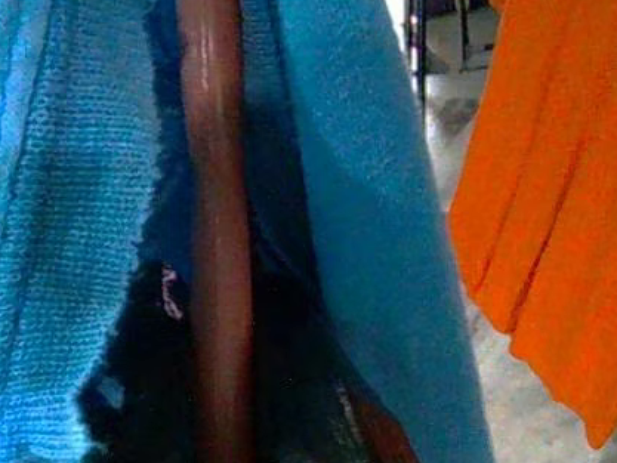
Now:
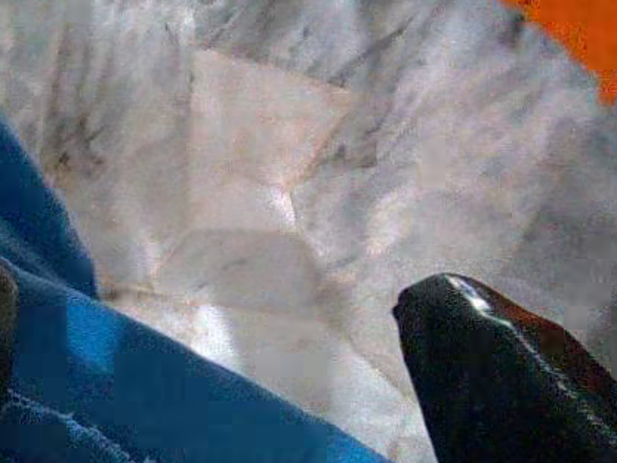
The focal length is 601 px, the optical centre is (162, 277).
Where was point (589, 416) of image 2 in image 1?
on the gripper
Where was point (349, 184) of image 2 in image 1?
out of view
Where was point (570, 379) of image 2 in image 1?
on the gripper
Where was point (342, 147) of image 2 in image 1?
hidden
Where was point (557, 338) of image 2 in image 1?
on the gripper
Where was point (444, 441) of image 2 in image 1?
on the gripper
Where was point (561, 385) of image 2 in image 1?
on the gripper
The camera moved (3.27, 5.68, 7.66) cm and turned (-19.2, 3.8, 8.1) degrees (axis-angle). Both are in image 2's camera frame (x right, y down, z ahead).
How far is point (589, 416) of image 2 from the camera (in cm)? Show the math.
Same point in image 1: it moves with the camera, so can't triangulate
Estimated depth ≈ 6.3 cm
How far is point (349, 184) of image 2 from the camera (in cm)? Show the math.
Same point in image 1: out of view, so can't triangulate
Estimated depth ≈ 81.9 cm
